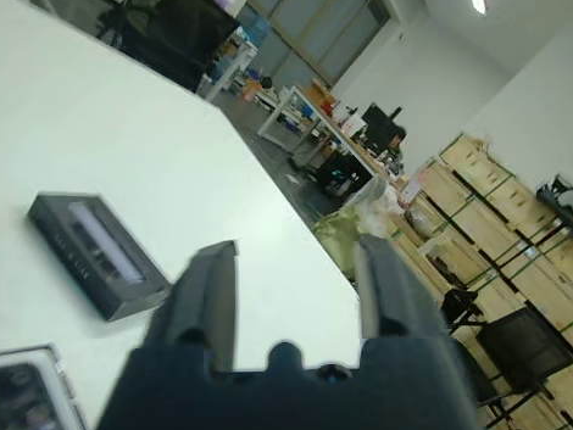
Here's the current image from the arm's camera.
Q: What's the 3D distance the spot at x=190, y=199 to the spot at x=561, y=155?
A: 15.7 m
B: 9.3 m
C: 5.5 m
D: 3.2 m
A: D
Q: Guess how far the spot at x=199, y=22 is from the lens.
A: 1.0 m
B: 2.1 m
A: B
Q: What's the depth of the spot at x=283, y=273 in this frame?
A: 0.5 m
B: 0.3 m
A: A
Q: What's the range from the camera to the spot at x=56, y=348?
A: 0.2 m
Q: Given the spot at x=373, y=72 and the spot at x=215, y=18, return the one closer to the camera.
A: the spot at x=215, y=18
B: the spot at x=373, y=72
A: A
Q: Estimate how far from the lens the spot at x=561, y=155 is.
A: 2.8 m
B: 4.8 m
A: A
